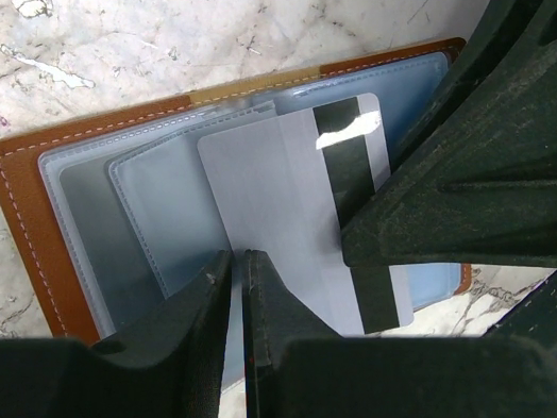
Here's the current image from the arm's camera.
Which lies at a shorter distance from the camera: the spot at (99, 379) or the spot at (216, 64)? spot at (99, 379)
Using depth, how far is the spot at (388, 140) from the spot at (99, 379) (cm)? 13.6
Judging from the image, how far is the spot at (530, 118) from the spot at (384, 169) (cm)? 4.6
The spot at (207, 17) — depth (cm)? 13.4
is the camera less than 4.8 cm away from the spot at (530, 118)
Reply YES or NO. NO
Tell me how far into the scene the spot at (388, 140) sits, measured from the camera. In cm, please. 15.8
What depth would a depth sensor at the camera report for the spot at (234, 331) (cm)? 15.6
